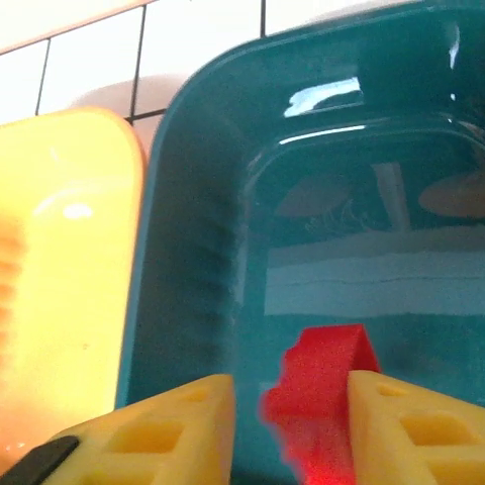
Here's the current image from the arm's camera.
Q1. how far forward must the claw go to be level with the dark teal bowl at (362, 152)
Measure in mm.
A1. 139 millimetres

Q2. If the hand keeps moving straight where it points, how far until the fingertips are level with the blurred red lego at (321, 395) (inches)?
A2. 0.2 inches

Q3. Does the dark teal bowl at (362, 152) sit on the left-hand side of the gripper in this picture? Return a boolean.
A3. false

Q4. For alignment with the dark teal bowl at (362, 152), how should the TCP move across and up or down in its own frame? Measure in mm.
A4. 40 millimetres right / 24 millimetres up

